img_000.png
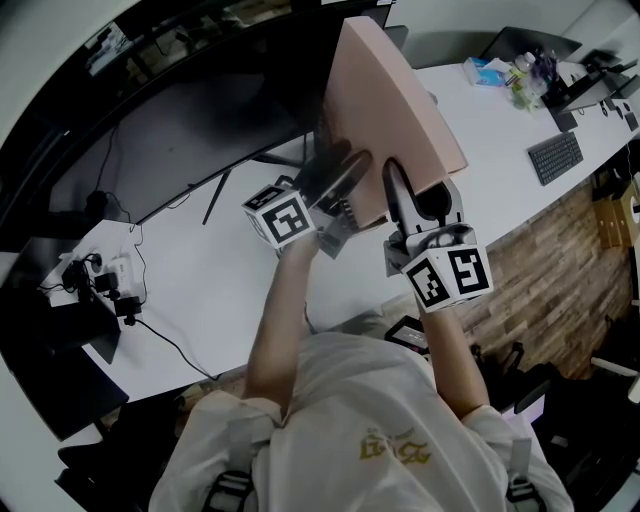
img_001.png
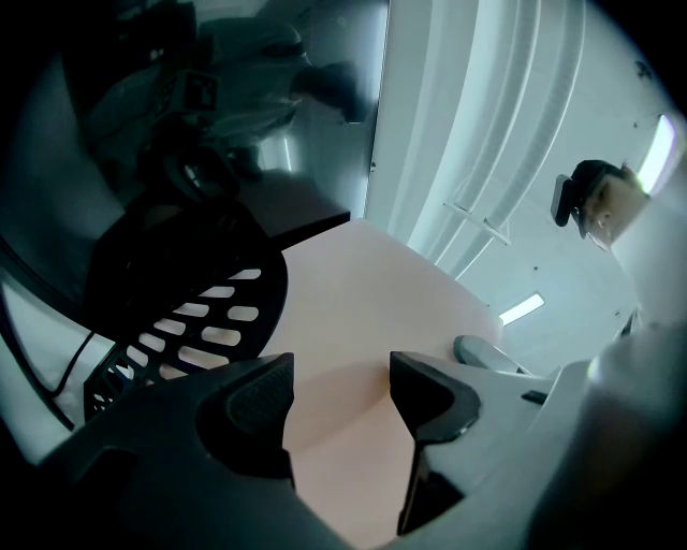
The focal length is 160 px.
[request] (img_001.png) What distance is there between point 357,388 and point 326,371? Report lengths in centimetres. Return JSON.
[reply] {"estimate_cm": 2.2}
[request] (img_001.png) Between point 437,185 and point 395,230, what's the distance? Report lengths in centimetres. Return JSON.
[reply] {"estimate_cm": 45.0}
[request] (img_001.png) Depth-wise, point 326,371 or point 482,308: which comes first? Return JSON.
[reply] {"estimate": "point 326,371"}
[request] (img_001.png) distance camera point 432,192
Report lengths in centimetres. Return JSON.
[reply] {"estimate_cm": 84.7}
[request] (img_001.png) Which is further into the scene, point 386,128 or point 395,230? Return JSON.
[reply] {"estimate": "point 395,230"}
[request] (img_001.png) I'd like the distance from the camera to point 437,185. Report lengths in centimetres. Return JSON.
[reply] {"estimate_cm": 80.5}
